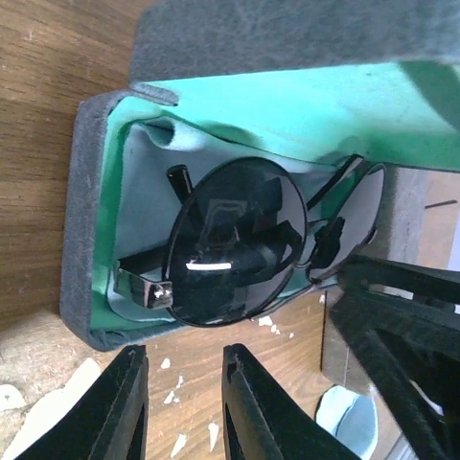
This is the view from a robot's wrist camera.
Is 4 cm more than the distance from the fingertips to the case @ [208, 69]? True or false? false
